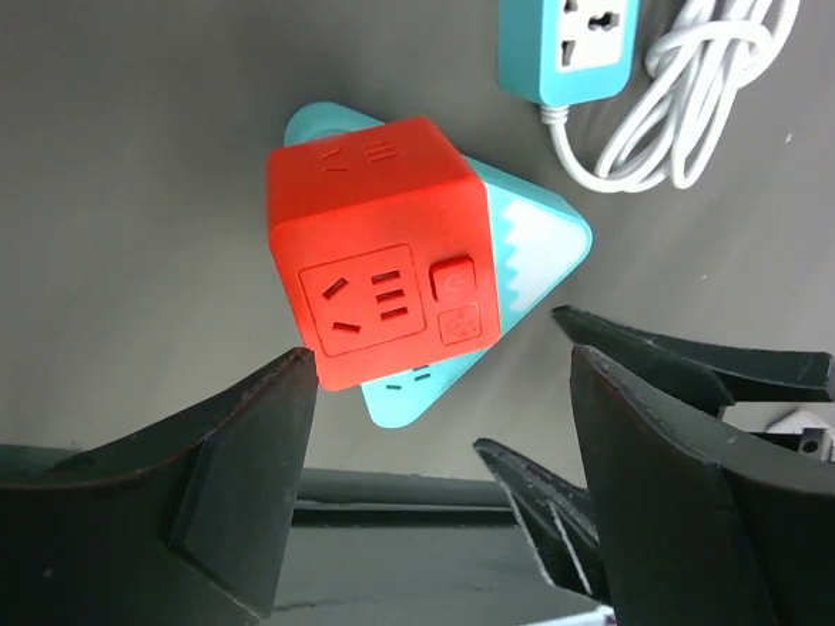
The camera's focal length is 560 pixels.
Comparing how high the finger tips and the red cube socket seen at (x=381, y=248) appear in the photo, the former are lower.
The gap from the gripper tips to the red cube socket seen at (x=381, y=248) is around 3 centimetres.
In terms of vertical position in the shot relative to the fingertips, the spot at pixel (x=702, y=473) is further down.
